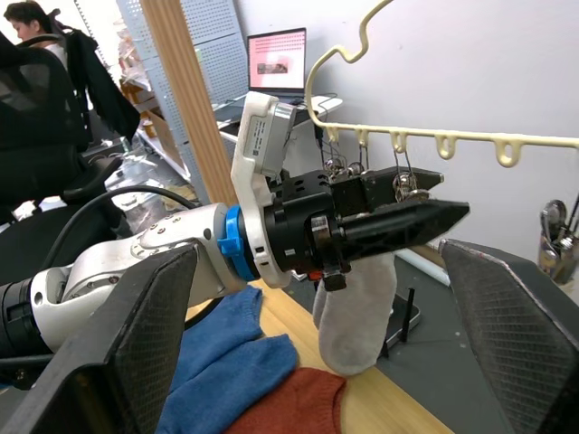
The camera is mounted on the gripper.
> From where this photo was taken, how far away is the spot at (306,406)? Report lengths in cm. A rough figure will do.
Around 34 cm
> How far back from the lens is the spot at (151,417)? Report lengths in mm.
Around 71 mm
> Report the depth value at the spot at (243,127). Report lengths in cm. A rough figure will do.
Around 20 cm
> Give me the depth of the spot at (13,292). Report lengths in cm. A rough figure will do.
Around 21 cm
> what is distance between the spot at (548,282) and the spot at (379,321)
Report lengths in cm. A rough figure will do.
Around 28 cm
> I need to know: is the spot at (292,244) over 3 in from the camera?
Yes
